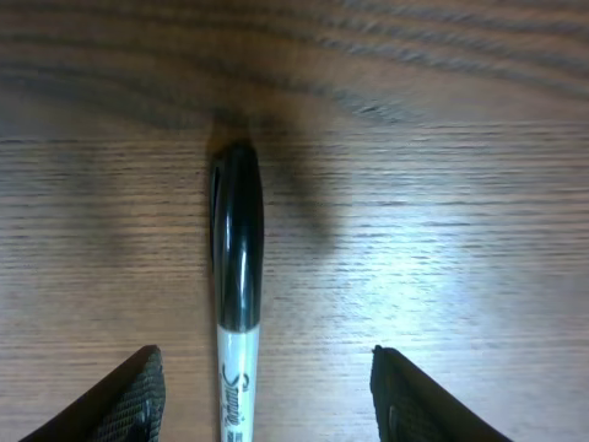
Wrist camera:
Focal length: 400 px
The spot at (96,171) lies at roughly 0.096 m from the camera.
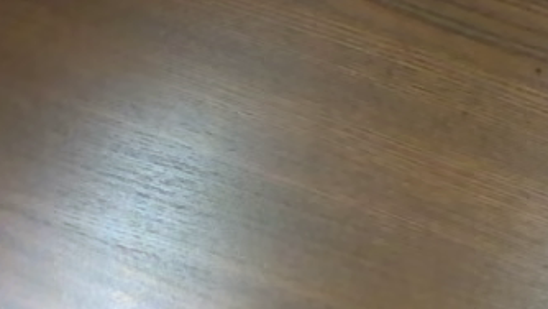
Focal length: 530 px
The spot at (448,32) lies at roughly 0.240 m from the camera.
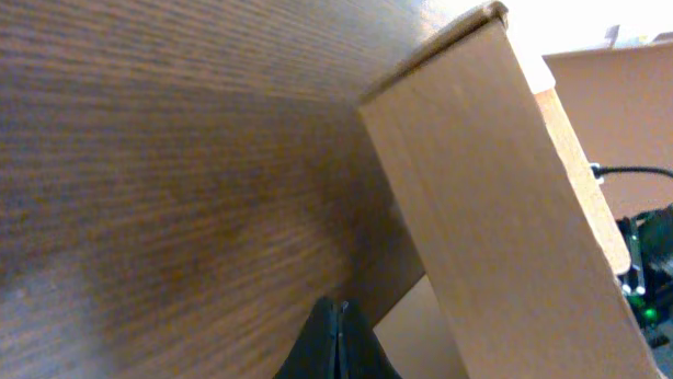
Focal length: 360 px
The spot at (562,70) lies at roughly 0.800 m from the camera.
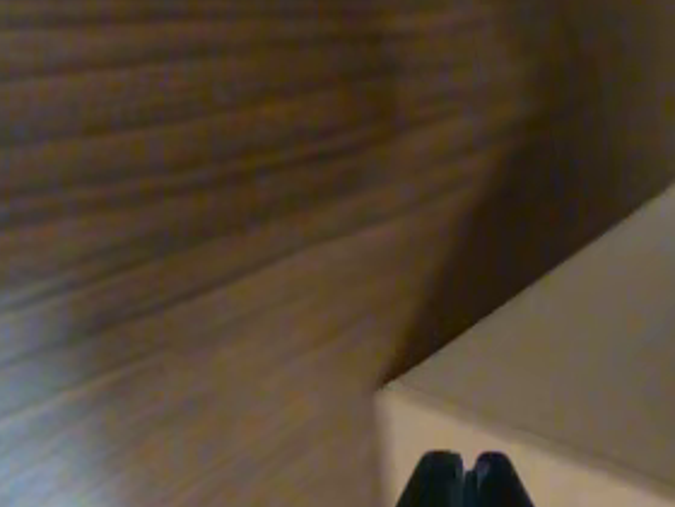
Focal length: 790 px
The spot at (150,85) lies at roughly 0.106 m from the camera.
